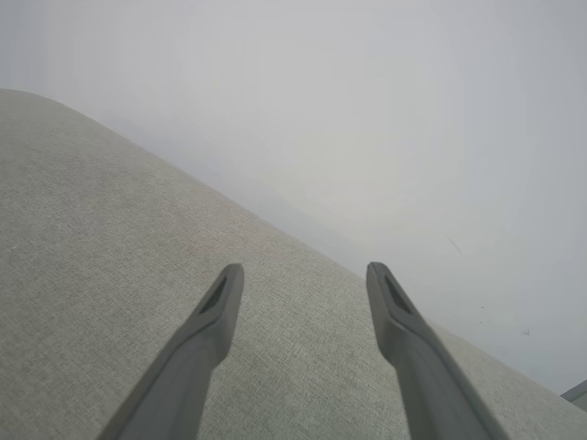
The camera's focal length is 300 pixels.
What's the z-distance of point (579, 80) from the camera, in centimeters? approximately 26.5cm
What distance separates point (579, 80) from point (411, 43), in centimeters? approximately 16.2cm
Estimate how far from the lens point (135, 179) is. [centimeters] approximately 33.8cm
How much distance separates the camera from point (326, 215), in centimeters? approximately 47.3cm
What distance separates point (139, 327) from the camera, in centimeters? approximately 19.6cm
Find the distance between point (552, 302) and the camera. [centimeters] approximately 37.0cm
From the camera, how far is point (62, 377), in centimeters? approximately 16.1cm
